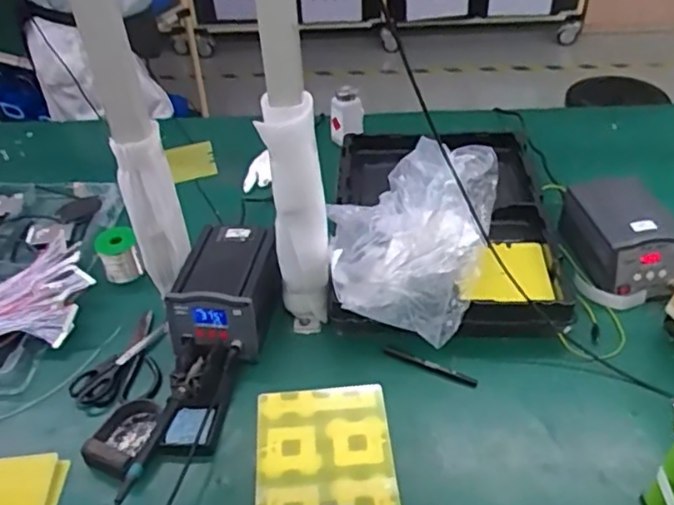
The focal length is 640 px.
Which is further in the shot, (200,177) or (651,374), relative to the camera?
(200,177)

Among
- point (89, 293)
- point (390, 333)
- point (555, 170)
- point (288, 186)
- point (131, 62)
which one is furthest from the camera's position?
point (131, 62)

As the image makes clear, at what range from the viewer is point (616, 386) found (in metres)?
0.87

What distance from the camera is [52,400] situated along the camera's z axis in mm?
885

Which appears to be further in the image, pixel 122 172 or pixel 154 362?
pixel 154 362

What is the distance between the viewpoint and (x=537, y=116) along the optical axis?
4.346ft

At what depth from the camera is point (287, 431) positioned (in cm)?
66.6

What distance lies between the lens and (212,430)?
822 mm

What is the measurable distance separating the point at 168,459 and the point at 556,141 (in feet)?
3.07

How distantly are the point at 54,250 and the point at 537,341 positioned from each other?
0.80 m

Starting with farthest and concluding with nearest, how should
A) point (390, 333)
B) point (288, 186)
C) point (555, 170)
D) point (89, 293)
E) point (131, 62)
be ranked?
point (131, 62), point (555, 170), point (89, 293), point (390, 333), point (288, 186)

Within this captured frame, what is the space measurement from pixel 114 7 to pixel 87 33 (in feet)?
0.41

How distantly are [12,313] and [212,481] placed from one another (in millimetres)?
426

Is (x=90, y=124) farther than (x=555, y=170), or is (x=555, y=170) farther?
(x=90, y=124)

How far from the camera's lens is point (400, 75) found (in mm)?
2873

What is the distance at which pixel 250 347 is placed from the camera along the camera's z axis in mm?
904

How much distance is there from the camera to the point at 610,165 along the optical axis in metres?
1.25

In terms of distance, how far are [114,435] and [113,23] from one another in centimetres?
81.8

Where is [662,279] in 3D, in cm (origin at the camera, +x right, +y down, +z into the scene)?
(48.5, 4.1, 95.5)

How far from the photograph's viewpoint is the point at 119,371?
90.6 cm

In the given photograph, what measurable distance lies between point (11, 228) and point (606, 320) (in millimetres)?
1018

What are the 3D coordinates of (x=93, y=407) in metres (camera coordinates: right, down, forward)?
(-0.335, 0.213, 0.879)

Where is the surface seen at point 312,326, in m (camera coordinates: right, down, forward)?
(-0.038, 0.112, 0.964)
